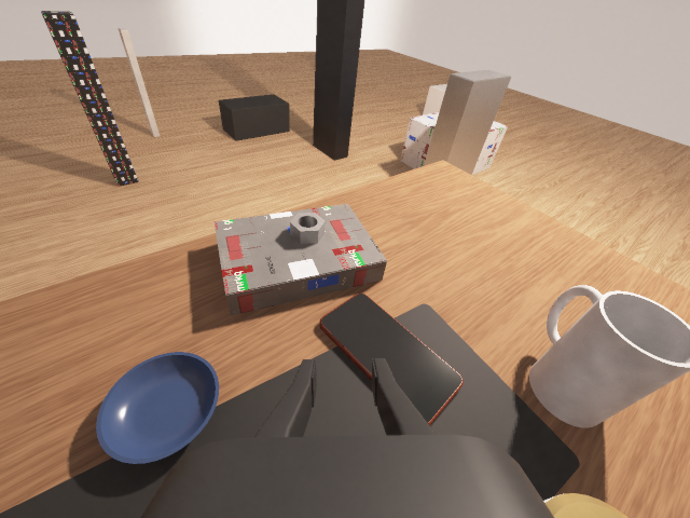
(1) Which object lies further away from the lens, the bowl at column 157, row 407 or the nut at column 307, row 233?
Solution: the nut
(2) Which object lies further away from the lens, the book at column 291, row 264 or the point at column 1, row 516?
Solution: the book at column 291, row 264
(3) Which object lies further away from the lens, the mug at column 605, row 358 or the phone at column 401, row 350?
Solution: the phone
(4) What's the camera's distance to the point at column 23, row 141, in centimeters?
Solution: roughly 184.1 cm
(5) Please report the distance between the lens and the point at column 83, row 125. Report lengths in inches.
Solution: roughly 81.7 in
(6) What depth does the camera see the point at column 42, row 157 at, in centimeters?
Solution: roughly 174.0 cm
